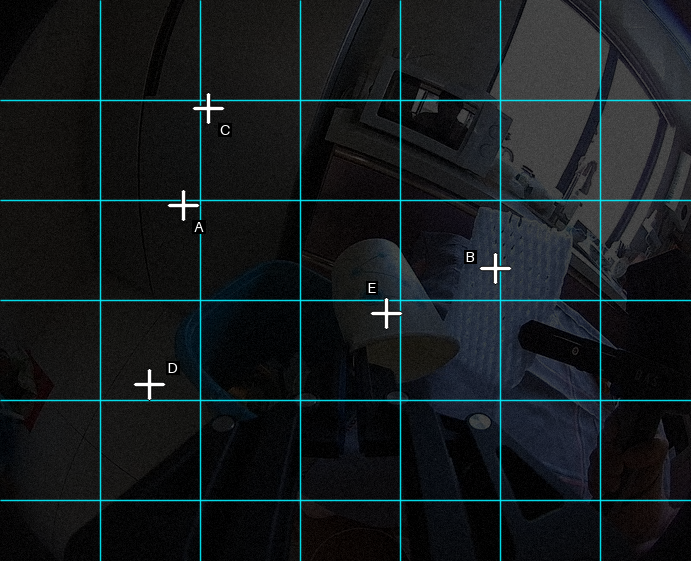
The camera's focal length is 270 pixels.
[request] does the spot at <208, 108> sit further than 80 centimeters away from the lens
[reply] No.
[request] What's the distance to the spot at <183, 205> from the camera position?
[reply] Around 63.0 centimeters.
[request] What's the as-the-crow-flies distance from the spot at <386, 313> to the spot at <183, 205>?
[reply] Around 73.3 centimeters.
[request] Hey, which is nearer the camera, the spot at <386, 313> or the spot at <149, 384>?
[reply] The spot at <386, 313>.
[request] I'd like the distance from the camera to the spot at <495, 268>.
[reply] Around 16.2 centimeters.
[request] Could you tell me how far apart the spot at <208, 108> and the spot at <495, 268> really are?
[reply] Around 65.5 centimeters.
